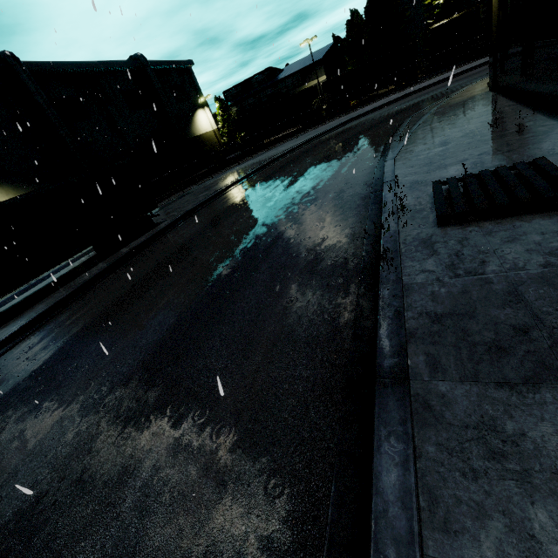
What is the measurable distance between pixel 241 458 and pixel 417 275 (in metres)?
3.43

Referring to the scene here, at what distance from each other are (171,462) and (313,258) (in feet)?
15.2

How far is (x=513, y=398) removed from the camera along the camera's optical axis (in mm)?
2422

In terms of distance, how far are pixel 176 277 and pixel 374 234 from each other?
594 centimetres

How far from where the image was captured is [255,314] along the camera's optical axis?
214 inches

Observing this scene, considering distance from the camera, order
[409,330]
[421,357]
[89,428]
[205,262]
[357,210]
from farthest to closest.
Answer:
1. [205,262]
2. [357,210]
3. [89,428]
4. [409,330]
5. [421,357]

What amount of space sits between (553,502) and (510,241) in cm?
345

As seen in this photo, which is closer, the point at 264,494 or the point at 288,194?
the point at 264,494

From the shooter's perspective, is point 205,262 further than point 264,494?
Yes

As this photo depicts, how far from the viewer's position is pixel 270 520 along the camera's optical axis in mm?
2551

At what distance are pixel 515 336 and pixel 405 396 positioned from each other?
1.32 m

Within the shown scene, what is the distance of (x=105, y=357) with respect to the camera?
6102 mm

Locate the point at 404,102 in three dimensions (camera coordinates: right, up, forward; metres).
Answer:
(11.37, 16.05, 25.36)

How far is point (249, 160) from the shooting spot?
2861cm

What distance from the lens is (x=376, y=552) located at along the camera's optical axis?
6.32 feet

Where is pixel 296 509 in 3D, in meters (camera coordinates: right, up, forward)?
(0.16, -2.10, 2.54)

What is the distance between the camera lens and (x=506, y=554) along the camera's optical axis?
68.3 inches

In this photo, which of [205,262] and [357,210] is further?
[205,262]

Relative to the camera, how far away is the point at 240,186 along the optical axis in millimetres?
19062

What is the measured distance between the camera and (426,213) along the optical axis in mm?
5789

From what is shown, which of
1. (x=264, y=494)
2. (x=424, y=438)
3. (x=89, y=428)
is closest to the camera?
(x=424, y=438)

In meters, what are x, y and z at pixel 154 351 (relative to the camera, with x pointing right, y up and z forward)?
(-2.50, -1.46, 5.61)

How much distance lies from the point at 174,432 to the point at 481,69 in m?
36.0
